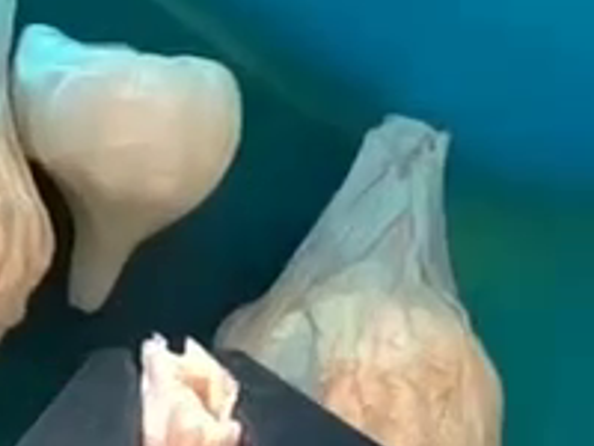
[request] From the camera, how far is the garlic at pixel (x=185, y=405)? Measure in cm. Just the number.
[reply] 9.5
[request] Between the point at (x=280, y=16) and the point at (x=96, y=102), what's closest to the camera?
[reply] point at (x=96, y=102)
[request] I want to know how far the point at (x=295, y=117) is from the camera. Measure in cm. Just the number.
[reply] 16.9
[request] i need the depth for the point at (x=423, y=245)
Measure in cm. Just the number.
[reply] 14.2
